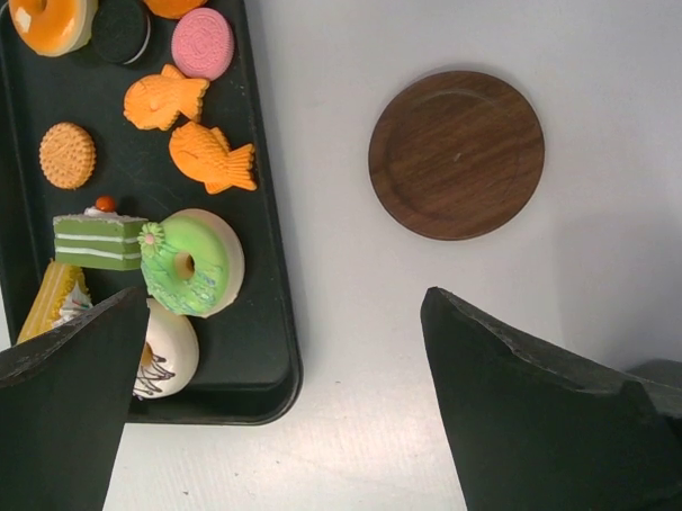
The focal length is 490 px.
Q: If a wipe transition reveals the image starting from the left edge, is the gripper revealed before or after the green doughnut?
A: after
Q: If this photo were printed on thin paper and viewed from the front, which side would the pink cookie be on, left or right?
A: left
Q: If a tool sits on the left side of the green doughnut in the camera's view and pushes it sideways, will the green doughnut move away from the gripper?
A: no
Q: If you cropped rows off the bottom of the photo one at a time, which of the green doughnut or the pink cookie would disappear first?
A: the green doughnut
